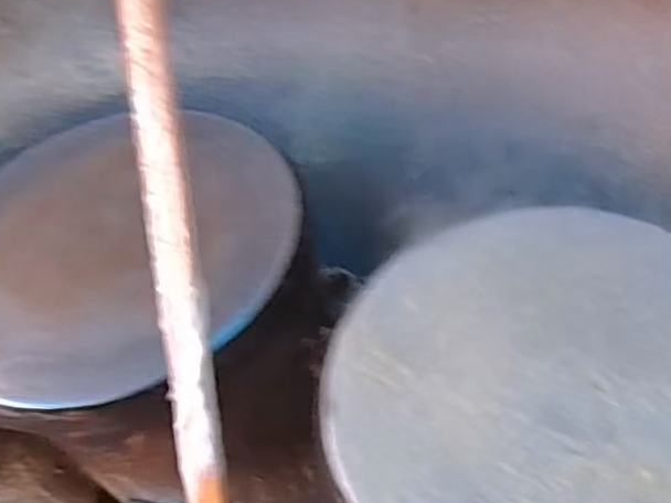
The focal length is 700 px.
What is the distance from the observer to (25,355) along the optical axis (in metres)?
0.639

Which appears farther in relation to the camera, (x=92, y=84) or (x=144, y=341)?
(x=92, y=84)

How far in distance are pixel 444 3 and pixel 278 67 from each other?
0.713 feet

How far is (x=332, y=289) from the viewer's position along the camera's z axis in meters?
0.791

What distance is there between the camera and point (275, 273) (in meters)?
0.656

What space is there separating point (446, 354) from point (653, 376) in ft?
0.540

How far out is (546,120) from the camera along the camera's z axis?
88.0cm

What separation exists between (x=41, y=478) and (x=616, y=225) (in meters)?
0.797

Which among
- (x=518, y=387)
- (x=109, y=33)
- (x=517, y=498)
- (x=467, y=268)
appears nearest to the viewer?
(x=517, y=498)

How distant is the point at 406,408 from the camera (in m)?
0.541

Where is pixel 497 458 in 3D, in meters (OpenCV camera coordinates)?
(0.121, 0.155, 0.507)

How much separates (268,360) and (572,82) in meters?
0.488

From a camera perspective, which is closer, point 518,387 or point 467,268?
point 518,387

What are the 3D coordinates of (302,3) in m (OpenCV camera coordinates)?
(-0.036, -0.288, 0.858)

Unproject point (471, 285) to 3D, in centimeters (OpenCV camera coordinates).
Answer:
(11.9, 3.0, 60.4)

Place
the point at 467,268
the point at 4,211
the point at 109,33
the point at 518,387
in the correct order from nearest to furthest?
1. the point at 518,387
2. the point at 467,268
3. the point at 4,211
4. the point at 109,33

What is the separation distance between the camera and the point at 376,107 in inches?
36.51

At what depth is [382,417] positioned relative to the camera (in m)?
0.538

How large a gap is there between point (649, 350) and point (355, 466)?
25.5cm

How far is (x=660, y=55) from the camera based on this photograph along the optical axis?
2.628 ft

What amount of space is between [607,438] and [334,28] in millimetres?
583

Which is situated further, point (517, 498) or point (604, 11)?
point (604, 11)

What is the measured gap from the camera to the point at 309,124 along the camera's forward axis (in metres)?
0.950
